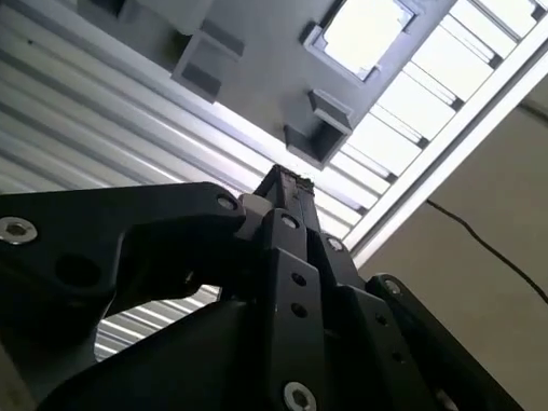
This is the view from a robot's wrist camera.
[request] Length of the straight line joining pixel (167, 194) and the bright square at (366, 27) in centimetres?
[reply] 23.8 cm.
[request] Camera-to-bright square at (366, 27) range in centimetres?
[reply] 28.7 cm.
[request] Tell me the distance between the camera and pixel (327, 257). [centimetres]
[reply] 11.5 cm.
[request] what is distance of pixel (97, 44) to the camera
[centimetres]
[reply] 30.9 cm.
